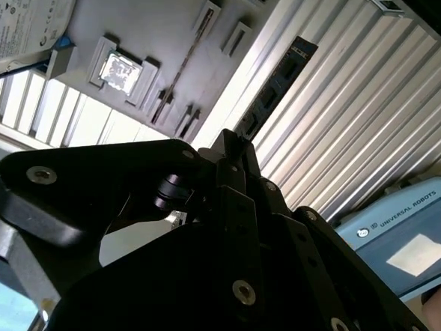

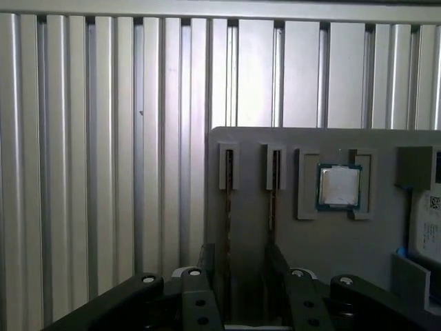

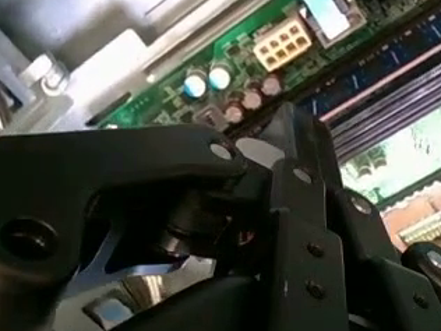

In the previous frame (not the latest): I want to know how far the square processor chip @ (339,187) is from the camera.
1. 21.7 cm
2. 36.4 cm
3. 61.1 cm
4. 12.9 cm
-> 1
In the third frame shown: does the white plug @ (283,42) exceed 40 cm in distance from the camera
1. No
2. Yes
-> 1
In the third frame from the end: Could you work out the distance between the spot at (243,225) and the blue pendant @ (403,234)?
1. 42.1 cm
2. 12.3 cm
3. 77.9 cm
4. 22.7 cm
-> 1
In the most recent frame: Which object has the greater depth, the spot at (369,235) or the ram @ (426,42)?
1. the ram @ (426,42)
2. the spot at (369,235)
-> 1
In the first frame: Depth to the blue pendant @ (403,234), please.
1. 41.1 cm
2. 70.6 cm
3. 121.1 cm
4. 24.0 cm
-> 1
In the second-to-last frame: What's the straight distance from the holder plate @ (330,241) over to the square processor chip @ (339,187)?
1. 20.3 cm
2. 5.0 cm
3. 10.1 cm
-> 2
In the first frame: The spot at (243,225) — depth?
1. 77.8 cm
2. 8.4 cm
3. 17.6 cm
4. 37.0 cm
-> 2
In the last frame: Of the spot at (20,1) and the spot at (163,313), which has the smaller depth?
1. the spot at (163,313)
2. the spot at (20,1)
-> 1
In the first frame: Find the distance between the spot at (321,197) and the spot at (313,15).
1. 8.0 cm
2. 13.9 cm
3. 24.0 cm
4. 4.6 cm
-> 3
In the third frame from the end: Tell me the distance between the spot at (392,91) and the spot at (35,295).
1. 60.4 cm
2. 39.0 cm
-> 2
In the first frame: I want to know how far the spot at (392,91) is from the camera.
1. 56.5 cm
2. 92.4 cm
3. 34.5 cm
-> 3
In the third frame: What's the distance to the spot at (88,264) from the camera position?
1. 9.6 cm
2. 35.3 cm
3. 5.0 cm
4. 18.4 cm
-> 1
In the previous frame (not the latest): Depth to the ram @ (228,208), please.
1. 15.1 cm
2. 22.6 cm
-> 2
